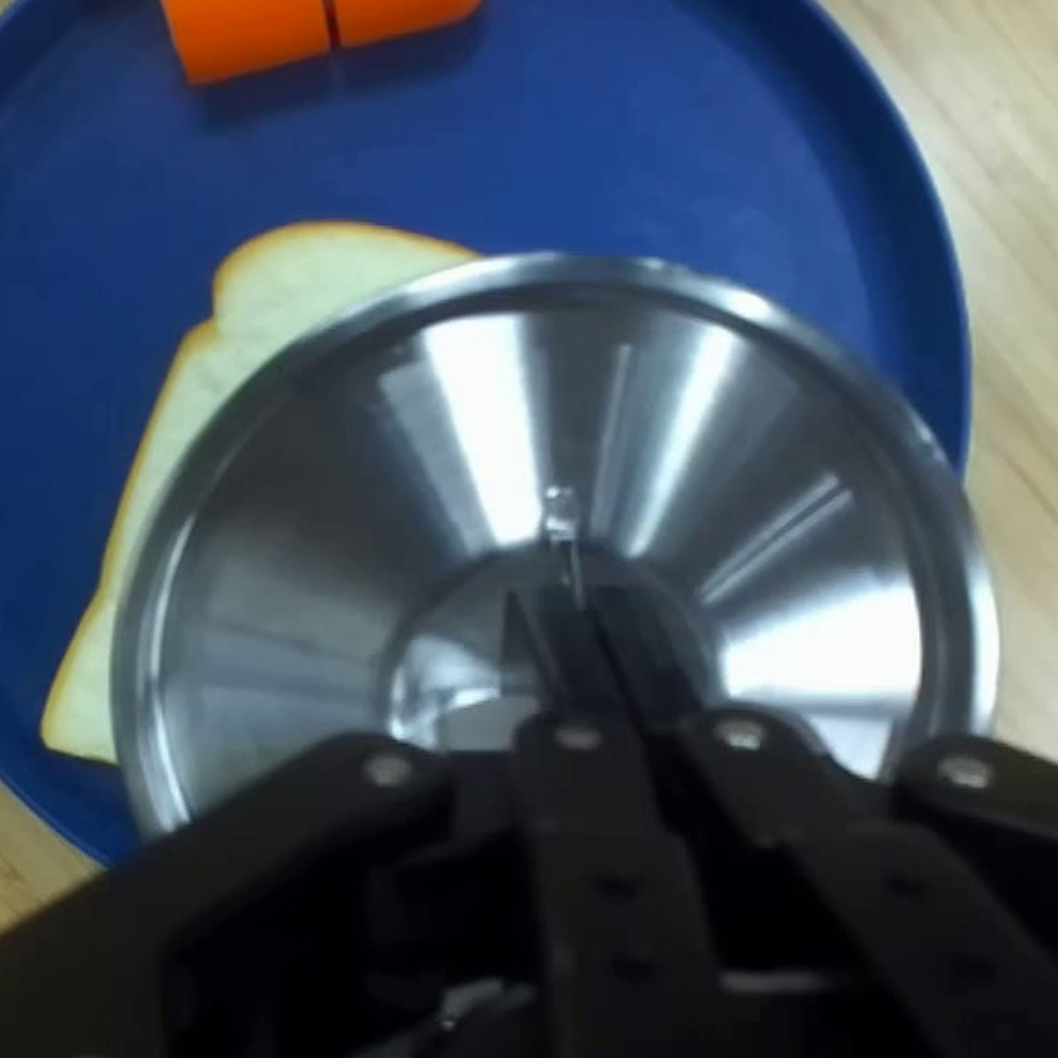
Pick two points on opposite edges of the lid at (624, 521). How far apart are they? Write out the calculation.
Real size ≈ 11.1 cm
Endpoints: (123, 565), (961, 493)
Size in pixels = √((961 − 123)² + (565 − 493)²) = 841 px
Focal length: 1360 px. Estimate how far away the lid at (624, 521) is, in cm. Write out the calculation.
Distance from the camera = focal length × real size ÷ size in pixels = 1360 × 11.1 ÷ 841 = 18.0 cm
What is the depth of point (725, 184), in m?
0.31
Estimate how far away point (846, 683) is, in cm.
17.9
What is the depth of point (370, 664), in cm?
18.0
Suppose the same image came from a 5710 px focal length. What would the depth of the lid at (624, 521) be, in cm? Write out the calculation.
Distance from the camera = focal length × real size ÷ size in pixels = 5710 × 11.1 ÷ 841 = 75.4 cm
